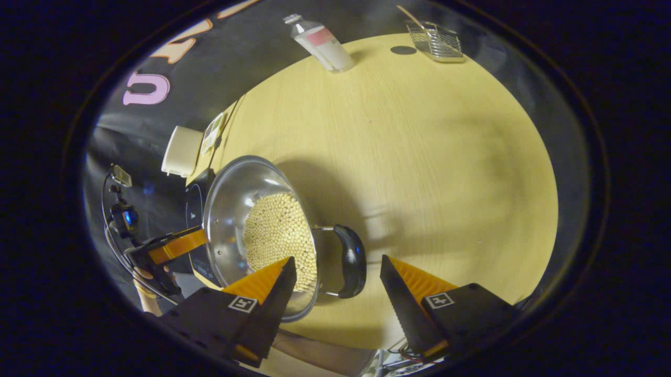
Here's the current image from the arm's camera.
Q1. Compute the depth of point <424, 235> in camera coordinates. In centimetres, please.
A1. 16.8 cm

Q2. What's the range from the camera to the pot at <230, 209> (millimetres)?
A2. 283 mm

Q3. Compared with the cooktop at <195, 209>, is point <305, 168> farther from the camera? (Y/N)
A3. N

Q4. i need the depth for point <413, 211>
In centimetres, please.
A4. 17.8 cm

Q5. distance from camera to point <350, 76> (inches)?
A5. 9.2 in

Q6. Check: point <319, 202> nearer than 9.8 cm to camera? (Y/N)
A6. N

